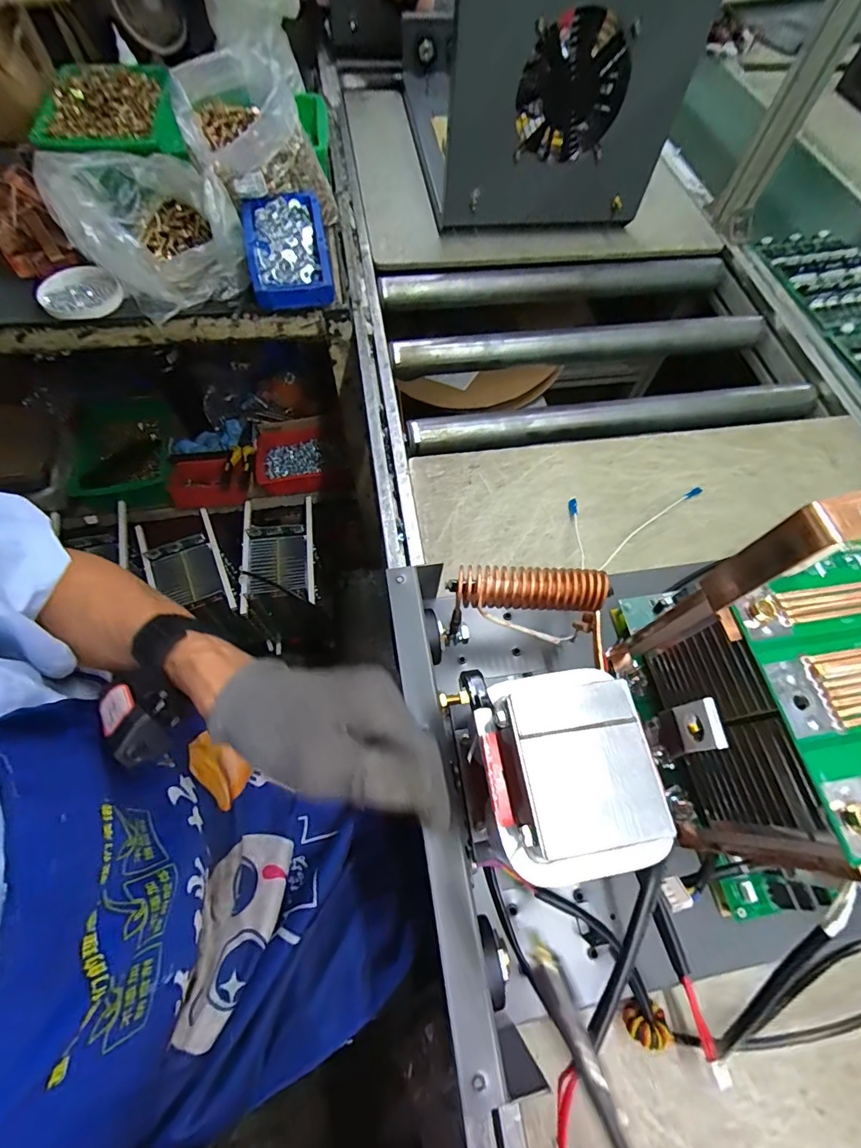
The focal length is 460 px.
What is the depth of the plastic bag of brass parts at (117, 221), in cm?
58.2
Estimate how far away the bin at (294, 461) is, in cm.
96.6
